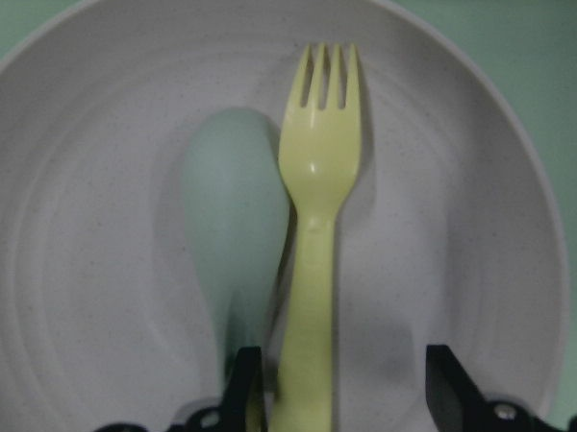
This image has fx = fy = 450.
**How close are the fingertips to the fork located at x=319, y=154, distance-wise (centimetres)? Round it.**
8 cm

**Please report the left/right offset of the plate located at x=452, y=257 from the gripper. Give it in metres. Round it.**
right 0.04 m

